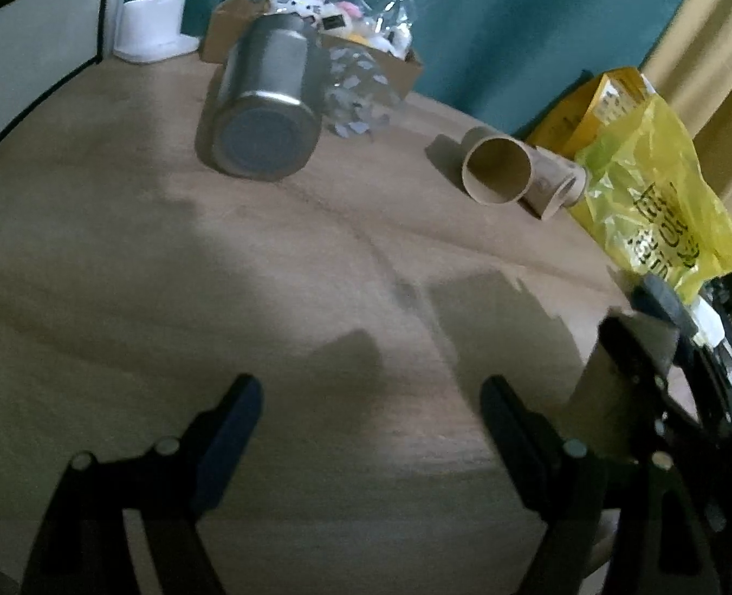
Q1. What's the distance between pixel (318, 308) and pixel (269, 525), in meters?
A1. 0.110 m or so.

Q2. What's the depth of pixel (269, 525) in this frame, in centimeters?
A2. Roughly 10.7 cm from the viewpoint.

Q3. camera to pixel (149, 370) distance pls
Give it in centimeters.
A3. Roughly 12.2 cm from the viewpoint.

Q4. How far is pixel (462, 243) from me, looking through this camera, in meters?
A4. About 0.255 m from the camera.

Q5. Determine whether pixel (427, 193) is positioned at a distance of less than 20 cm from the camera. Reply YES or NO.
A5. NO.

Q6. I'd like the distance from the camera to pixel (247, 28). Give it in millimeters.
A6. The depth is 193 mm.

